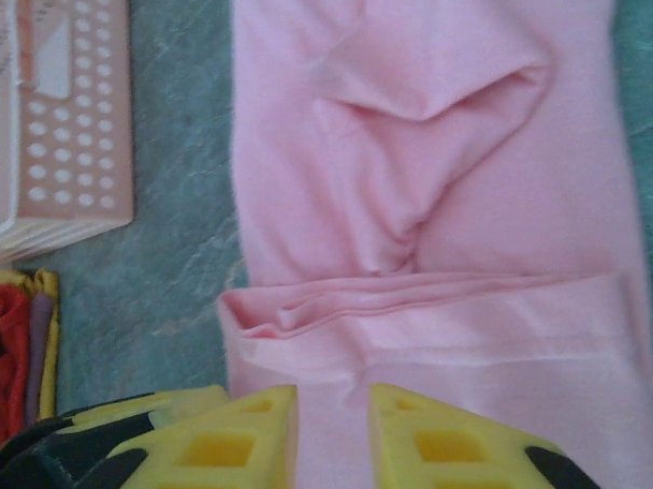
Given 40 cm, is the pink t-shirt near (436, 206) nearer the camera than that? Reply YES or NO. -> YES
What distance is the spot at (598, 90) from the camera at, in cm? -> About 13.5 cm.
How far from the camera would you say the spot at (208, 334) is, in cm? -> Roughly 26.5 cm from the viewpoint.
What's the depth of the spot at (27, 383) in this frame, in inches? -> The camera is 16.0 in from the spot at (27, 383).
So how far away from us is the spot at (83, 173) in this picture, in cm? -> About 29.9 cm.
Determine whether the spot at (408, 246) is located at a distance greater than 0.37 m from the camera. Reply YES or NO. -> NO
